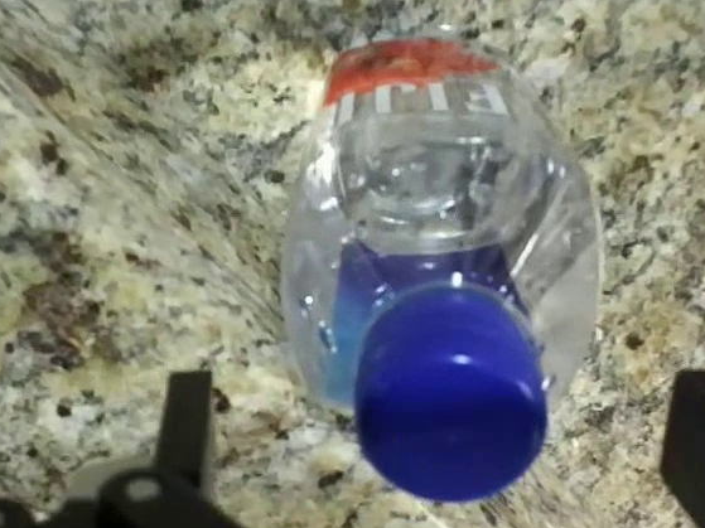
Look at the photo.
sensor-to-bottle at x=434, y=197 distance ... 18.7 centimeters.
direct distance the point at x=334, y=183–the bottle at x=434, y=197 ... 2.5 centimeters.
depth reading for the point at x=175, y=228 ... 22.0 centimeters.
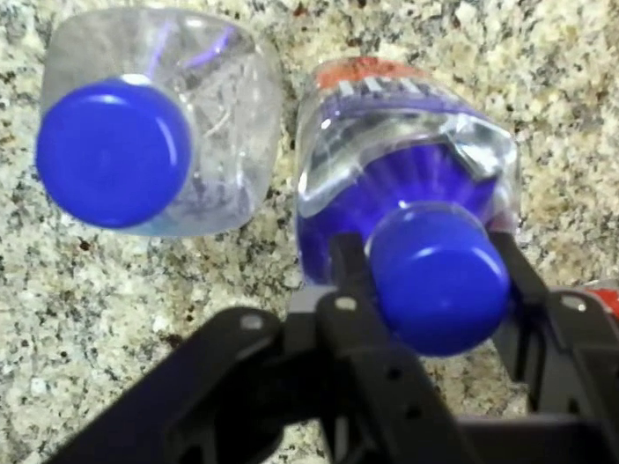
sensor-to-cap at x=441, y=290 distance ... 13.4 centimeters.
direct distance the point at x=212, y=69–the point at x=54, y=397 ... 24.7 centimeters.
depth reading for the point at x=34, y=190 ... 31.2 centimeters.
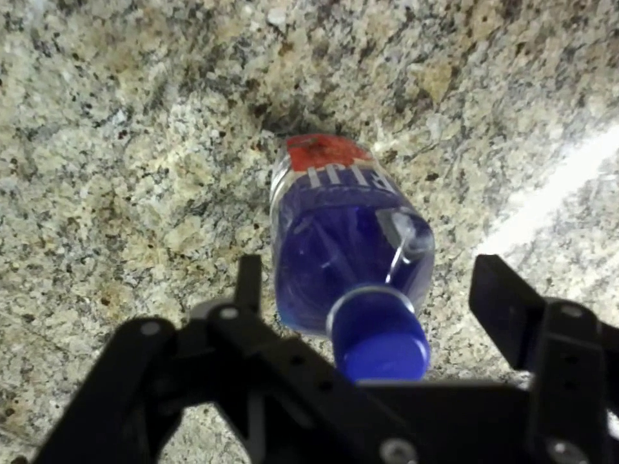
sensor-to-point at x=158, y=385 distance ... 10.4 centimeters.
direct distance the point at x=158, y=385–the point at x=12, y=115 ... 24.9 centimeters.
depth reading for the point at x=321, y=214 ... 18.2 centimeters.
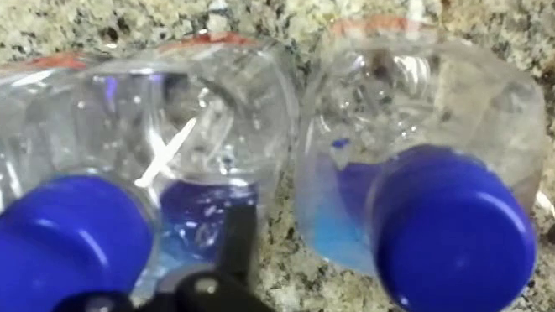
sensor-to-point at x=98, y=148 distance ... 16.7 centimeters.
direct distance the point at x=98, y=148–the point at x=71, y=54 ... 13.7 centimeters.
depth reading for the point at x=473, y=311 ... 11.3 centimeters.
